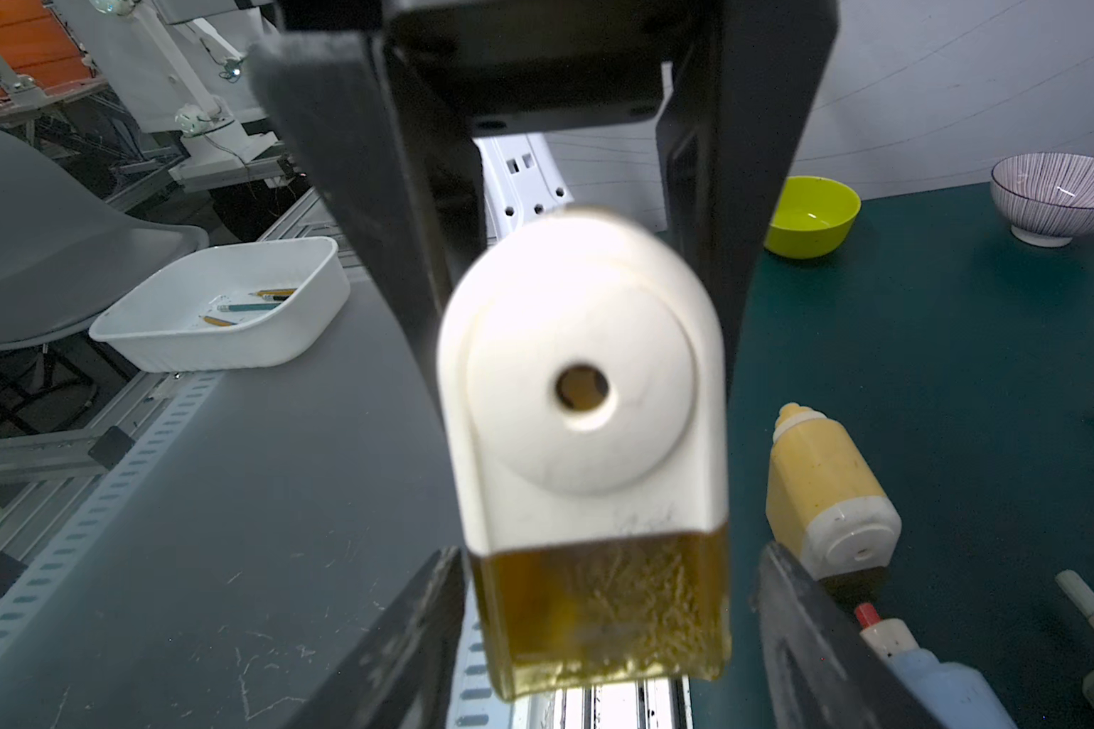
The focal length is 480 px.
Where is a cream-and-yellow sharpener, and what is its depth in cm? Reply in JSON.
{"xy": [578, 334], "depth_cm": 6.9}
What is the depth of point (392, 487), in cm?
38.5
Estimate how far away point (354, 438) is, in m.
0.432
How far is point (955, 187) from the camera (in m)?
0.616
